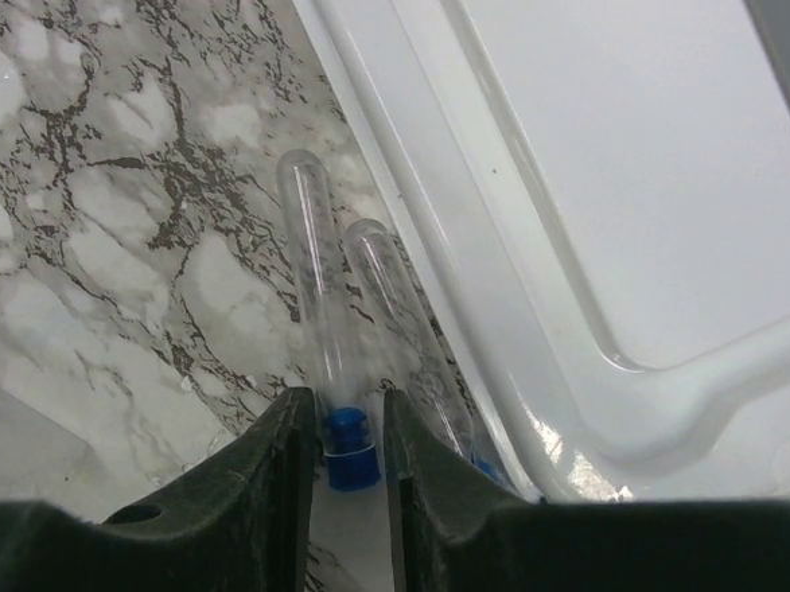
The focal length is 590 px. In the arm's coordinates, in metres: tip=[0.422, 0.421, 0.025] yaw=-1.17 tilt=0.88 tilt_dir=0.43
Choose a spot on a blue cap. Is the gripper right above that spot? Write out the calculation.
Blue cap: at (350, 451)
Where the gripper would land: (347, 400)
Gap right in the picture ~ 0.001 m
Gap up in the picture ~ -0.012 m
Picture right, in the arm's axes = (cos(yaw), sin(yaw)) = (cos(-1.17), sin(-1.17)) = (0.390, -0.921)
Picture up, in the arm's axes = (-sin(yaw), cos(yaw)) = (0.921, 0.390)
Move = gap right * picture right + gap up * picture up = 0.001 * (0.390, -0.921) + (-0.012) * (0.921, 0.390) = (-0.011, -0.006) m
Goal = tip + move = (0.422, 0.421) + (-0.011, -0.006) = (0.411, 0.415) m
Distance to move = sqrt((-0.011)**2 + (-0.006)**2) = 0.013 m
Lined up (within 0.02 m)? 0.013 < 0.02, so yes
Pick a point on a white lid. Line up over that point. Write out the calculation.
White lid: at (680, 279)
Where the gripper would land: (347, 400)
Gap right in the picture ~ 0.079 m
Gap up in the picture ~ 0.030 m
Picture right, in the arm's axes = (cos(yaw), sin(yaw)) = (cos(-1.17), sin(-1.17)) = (0.390, -0.921)
Picture up, in the arm's axes = (-sin(yaw), cos(yaw)) = (0.921, 0.390)
Move = gap right * picture right + gap up * picture up = 0.079 * (0.390, -0.921) + 0.030 * (0.921, 0.390) = (0.058, -0.061) m
Goal = tip + move = (0.422, 0.421) + (0.058, -0.061) = (0.480, 0.360) m
Distance to move = sqrt(0.058**2 + (-0.061)**2) = 0.084 m
Lined up before moving (within 0.02 m)? 0.084 >= 0.02, so no
